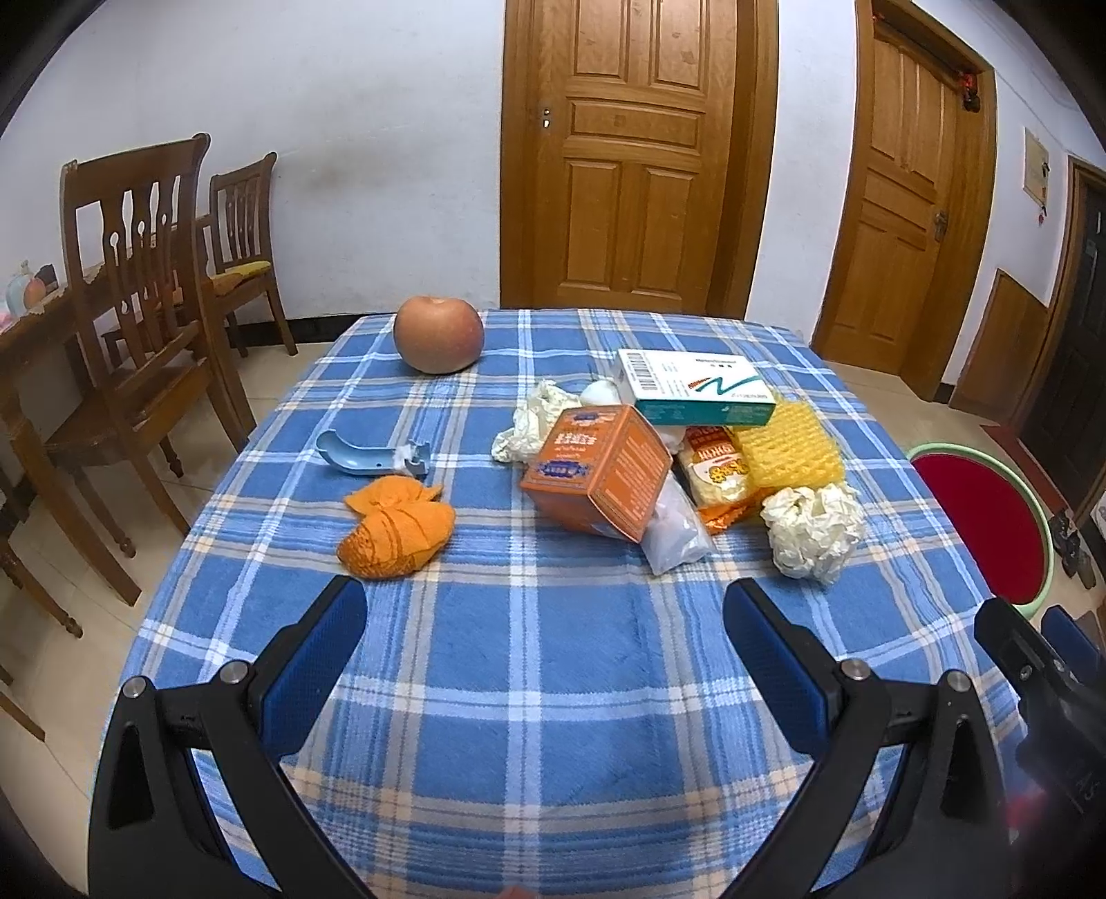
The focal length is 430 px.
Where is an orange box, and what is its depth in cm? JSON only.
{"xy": [601, 466], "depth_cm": 17.2}
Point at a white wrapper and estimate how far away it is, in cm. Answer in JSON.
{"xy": [816, 529], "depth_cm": 17.0}
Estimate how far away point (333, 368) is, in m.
0.361
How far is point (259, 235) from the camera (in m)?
1.252
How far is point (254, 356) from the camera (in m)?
1.644
